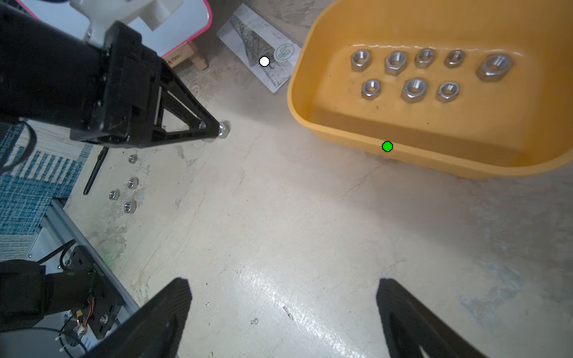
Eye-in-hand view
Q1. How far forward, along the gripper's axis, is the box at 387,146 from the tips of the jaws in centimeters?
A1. Approximately 11.6 centimetres.

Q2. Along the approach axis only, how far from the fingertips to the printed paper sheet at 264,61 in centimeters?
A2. 33.7 centimetres or so.

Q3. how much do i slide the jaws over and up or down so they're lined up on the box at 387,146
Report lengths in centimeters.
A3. The offset is 9.5 centimetres right and 2.9 centimetres up.

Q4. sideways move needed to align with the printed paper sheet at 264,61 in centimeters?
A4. For the printed paper sheet at 264,61: 3.6 centimetres left.

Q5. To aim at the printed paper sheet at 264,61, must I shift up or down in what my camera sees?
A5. Shift up.

